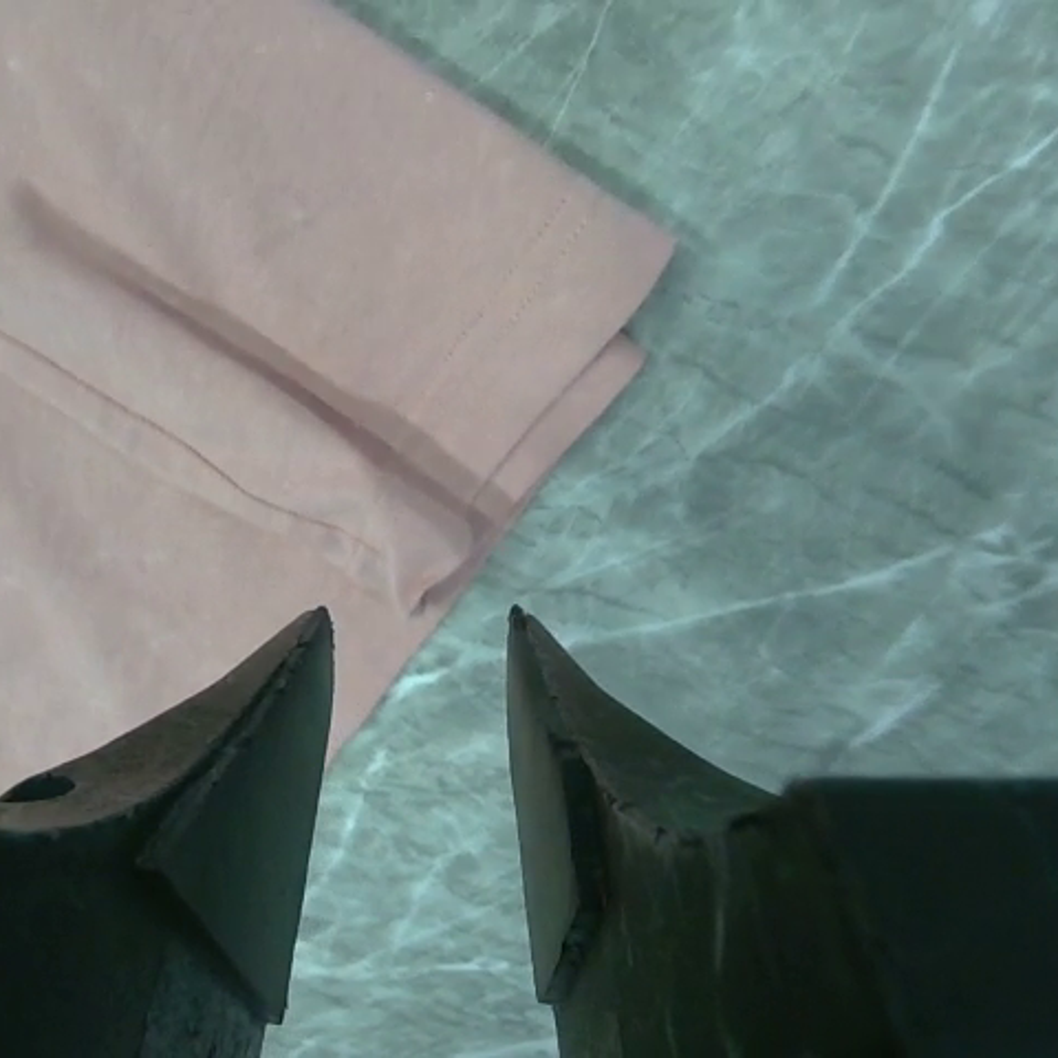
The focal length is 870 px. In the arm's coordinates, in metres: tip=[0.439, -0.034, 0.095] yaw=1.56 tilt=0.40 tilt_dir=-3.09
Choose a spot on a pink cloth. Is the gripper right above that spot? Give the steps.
Pink cloth: pixel (157, 325)
Going straight down, the gripper lands at: (437, 458)
Error right in the image ~ -0.065 m
Error up in the image ~ 0.033 m
Image right, in the arm's axes = (cos(yaw), sin(yaw)) = (cos(1.56), sin(1.56)) = (0.011, 1.000)
Image up, in the arm's axes = (-sin(yaw), cos(yaw)) = (-1.000, 0.011)
Move = error right * image right + error up * image up = -0.065 * (0.011, 1.000) + 0.033 * (-1.000, 0.011) = (-0.034, -0.065) m
New position = tip + move = (0.439, -0.034) + (-0.034, -0.065) = (0.405, -0.099) m
Distance to move = sqrt((-0.034)**2 + (-0.065)**2) = 0.073 m
Lined up (within 0.02 m)? 0.073 >= 0.02, so no
